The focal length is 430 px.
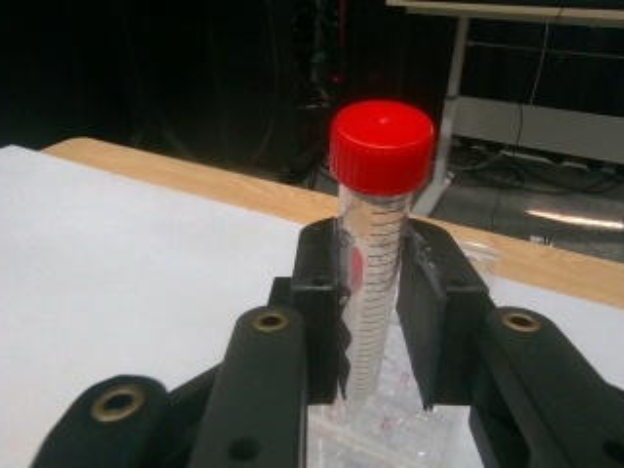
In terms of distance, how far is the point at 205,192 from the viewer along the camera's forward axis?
0.519 meters

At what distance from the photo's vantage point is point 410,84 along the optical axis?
5.921 feet

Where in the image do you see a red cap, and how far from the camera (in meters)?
[381, 147], 0.066 meters

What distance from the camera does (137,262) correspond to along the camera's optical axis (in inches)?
14.82

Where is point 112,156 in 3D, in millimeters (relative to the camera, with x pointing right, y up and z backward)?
(-282, 109, -609)

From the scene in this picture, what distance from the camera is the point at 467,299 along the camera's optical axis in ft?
0.231

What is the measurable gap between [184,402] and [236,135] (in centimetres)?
164.3

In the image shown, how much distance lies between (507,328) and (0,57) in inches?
55.08

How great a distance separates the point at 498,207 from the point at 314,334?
67.22 inches

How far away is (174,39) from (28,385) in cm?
143.8

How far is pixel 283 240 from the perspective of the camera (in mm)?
397

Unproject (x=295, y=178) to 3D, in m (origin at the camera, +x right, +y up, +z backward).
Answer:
(-0.068, 0.234, -1.793)

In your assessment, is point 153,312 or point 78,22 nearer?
point 153,312

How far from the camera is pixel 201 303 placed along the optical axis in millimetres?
331

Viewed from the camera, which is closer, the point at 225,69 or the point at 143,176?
the point at 143,176

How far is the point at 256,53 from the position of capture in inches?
57.44

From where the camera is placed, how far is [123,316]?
32.1 cm

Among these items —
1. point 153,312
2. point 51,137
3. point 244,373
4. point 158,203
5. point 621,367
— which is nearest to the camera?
point 244,373
